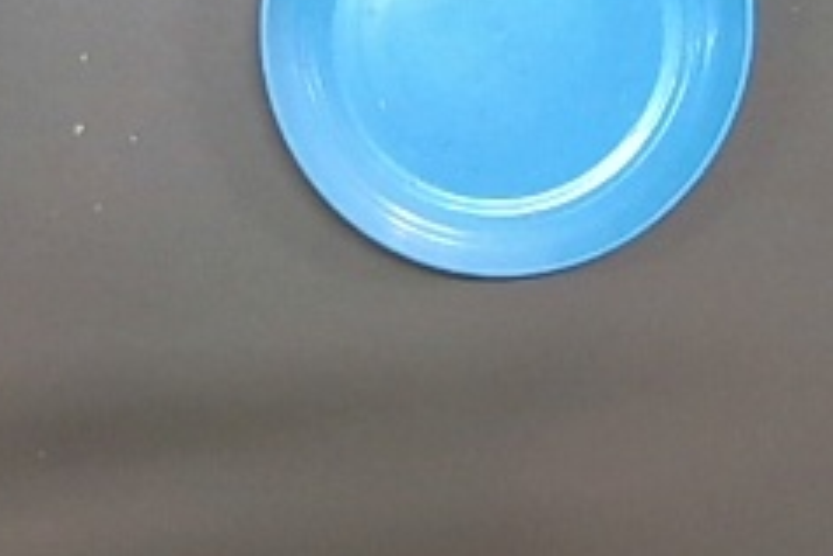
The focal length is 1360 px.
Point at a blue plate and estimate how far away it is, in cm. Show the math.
Pixel: (505, 12)
Edge pixels: (264, 24), (750, 24)
Span in pixels = 750 − 264 = 486 px
True span ≈ 19.8 cm
Depth = focal length × true span / span in pixels = 1360 × 19.8 / 486 = 55.4 cm
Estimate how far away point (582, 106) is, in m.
0.569
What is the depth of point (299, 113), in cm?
55.9
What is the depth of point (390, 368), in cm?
59.9
